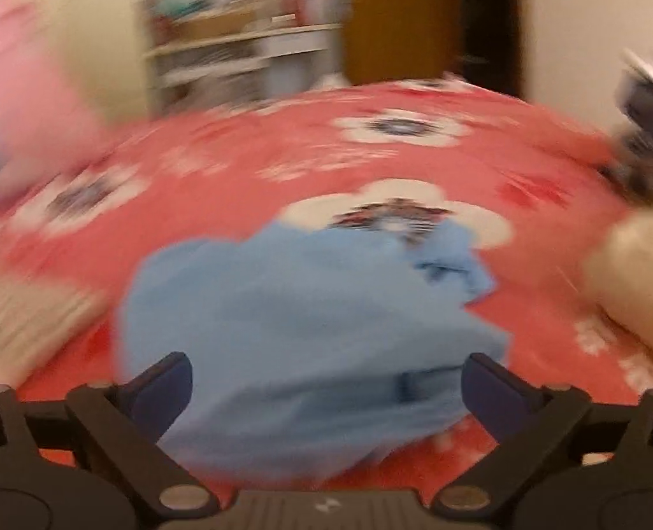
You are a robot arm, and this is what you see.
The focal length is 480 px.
the depth at the spot at <104, 196>? -> 26.7 inches
Is the gap between the camera and the spot at <364, 440> smaller than 10 inches? Yes or no? -> Yes
Report the point-to-point distance between the spot at <54, 362> and the spot at <104, 196>. -> 16.0 inches
Find the distance between the spot at <364, 440> and the spot at <144, 217>. -> 18.3 inches
Depth of the spot at <54, 362> from the viewer? -> 13.3 inches
Would you say the spot at <534, 299> or the spot at <144, 217> is farther from the camera? -> The spot at <144, 217>
Depth estimate for the spot at <423, 166>, please. -> 25.5 inches
Next, the distance between the spot at <534, 299> and the spot at <604, 284>. -> 2.7 inches
